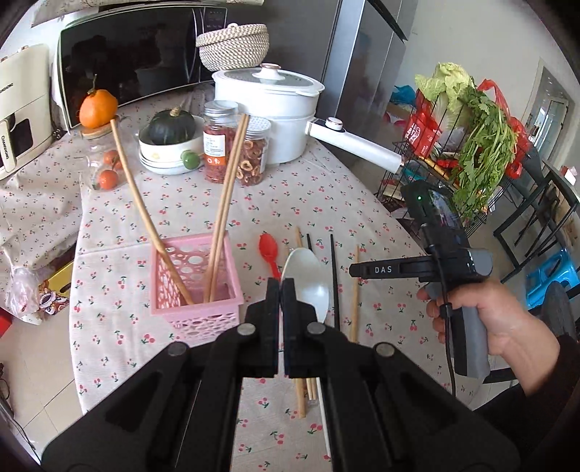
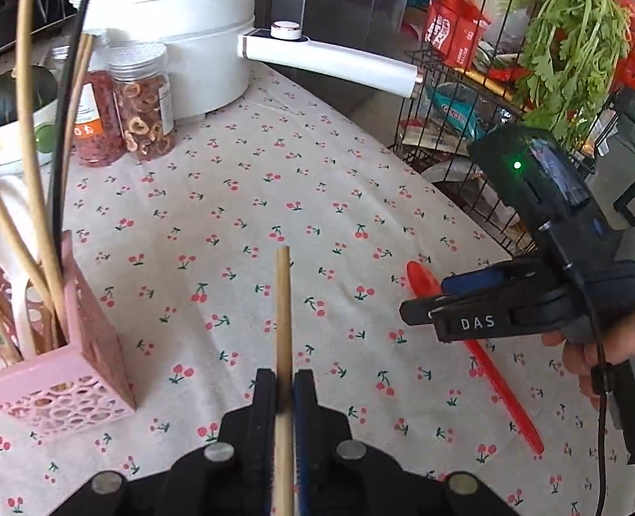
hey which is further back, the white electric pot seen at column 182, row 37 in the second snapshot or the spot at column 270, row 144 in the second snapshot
It would be the spot at column 270, row 144 in the second snapshot.

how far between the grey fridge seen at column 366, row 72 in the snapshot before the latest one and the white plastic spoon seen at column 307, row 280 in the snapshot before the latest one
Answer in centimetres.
About 77.0 cm.

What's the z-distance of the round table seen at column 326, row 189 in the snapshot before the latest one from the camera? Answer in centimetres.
I'd estimate 44.6 cm.

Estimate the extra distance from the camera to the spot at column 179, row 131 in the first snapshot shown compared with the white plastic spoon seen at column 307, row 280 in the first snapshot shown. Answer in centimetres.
19.1 cm, approximately.

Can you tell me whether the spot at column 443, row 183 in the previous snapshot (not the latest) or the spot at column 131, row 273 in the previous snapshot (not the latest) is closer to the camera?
The spot at column 131, row 273 in the previous snapshot (not the latest), I think.

